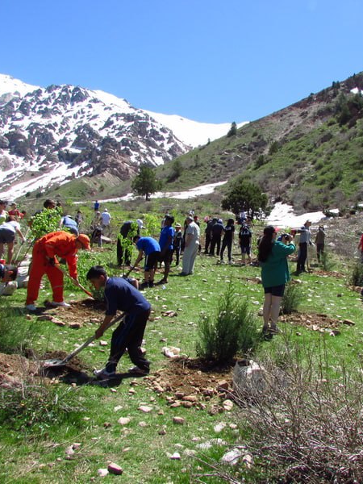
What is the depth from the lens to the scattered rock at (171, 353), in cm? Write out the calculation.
Edges: (161, 352), (180, 352)
Actual size across the line of sight ≈ 27.8 cm
Size in the image = 180 - 161 = 19 px
Focal length ≈ 400 px
Depth = focal length * actual size / size in the image = 400 * 27.8 / 19 = 585.3 cm
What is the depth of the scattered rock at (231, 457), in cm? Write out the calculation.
Edges: (224, 463), (241, 449)
Actual size across the line of sight ≈ 18.0 cm
Size in the image = sqrt((241 - 224)^2 + (463 - 449)^2) = 22 px
Depth = focal length * actual size / size in the image = 400 * 18.0 / 22 = 327.3 cm
